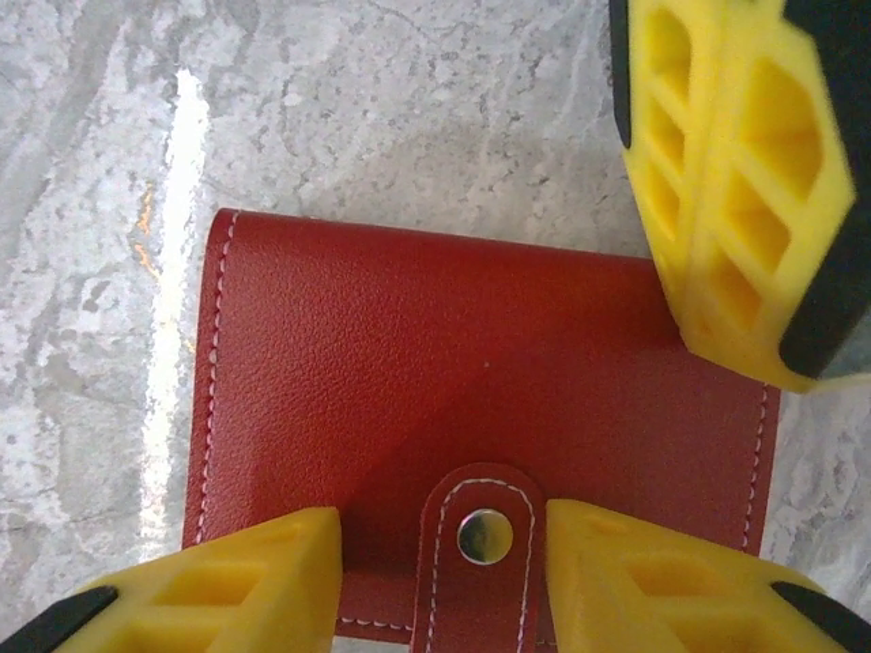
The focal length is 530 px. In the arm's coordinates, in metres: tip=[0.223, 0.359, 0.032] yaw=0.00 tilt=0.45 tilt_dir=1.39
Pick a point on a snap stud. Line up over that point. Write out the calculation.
Snap stud: pixel (486, 536)
Spot straight below the gripper: (443, 528)
Gap right in the image ≈ 0.007 m
Gap up in the image ≈ -0.001 m
Image right, in the arm's axes = (cos(yaw), sin(yaw)) = (cos(0.00), sin(0.00)) = (1.000, 0.000)
Image up, in the arm's axes = (-sin(yaw), cos(yaw)) = (0.000, 1.000)
Move = gap right * image right + gap up * image up = 0.007 * (1.000, 0.000) + (-0.001) * (0.000, 1.000) = (0.007, -0.001) m
New position = tip + move = (0.223, 0.359) + (0.007, -0.001) = (0.230, 0.358) m
Length of the move = sqrt(0.007^2 + (-0.001)^2) = 0.007 m
Lined up before moving (within 0.02 m)? 0.007 < 0.02, so yes
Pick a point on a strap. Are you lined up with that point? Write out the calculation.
Strap: pixel (449, 612)
Spot straight below the gripper: (443, 528)
Gap right in the image ≈ 0.001 m
Gap up in the image ≈ -0.015 m
Image right, in the arm's axes = (cos(yaw), sin(yaw)) = (cos(0.00), sin(0.00)) = (1.000, 0.000)
Image up, in the arm's axes = (-sin(yaw), cos(yaw)) = (0.000, 1.000)
Move = gap right * image right + gap up * image up = 0.001 * (1.000, 0.000) + (-0.015) * (0.000, 1.000) = (0.001, -0.015) m
New position = tip + move = (0.223, 0.359) + (0.001, -0.015) = (0.224, 0.344) m
Length of the move = sqrt(0.001^2 + (-0.015)^2) = 0.015 m
Lined up (within 0.02 m)? 0.015 < 0.02, so yes
